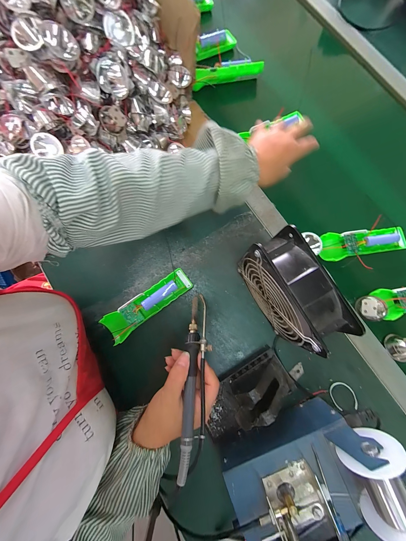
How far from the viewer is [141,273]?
0.372 m

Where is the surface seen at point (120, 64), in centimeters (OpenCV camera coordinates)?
(-13.1, -33.1, 31.2)

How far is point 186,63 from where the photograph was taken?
1.255 ft

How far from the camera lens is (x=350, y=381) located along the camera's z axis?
0.335 meters

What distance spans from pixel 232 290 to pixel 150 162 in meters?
0.241

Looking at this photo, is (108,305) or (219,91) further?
(219,91)

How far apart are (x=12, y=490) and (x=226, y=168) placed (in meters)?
0.364

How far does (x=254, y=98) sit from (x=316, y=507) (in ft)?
2.444

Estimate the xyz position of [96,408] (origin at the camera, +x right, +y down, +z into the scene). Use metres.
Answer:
(-0.132, 0.171, 0.252)

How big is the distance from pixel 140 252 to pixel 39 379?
231mm

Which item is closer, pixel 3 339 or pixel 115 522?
pixel 3 339

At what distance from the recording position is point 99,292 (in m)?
0.370

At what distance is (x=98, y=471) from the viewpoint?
0.753 ft

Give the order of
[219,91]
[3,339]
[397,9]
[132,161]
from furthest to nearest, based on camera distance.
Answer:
[397,9] → [219,91] → [132,161] → [3,339]

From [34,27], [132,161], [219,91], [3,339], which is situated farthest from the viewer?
[219,91]

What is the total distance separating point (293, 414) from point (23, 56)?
26.36 inches

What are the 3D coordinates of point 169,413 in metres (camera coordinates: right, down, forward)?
(-0.039, 0.165, 0.233)

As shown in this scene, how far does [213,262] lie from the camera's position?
1.223 ft

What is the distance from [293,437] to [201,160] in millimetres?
389

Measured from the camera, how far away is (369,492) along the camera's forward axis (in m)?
0.234

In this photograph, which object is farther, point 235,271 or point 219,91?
point 219,91

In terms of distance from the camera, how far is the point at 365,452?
0.725 feet

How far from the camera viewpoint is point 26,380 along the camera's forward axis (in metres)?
0.192
